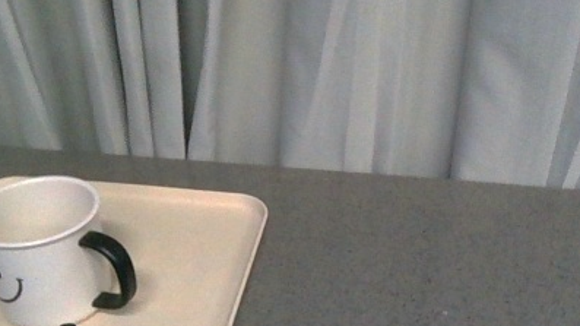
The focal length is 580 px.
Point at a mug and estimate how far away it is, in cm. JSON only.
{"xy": [38, 250], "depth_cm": 39.7}
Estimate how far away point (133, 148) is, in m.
0.703
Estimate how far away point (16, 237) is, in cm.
46.0
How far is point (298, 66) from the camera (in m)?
0.591
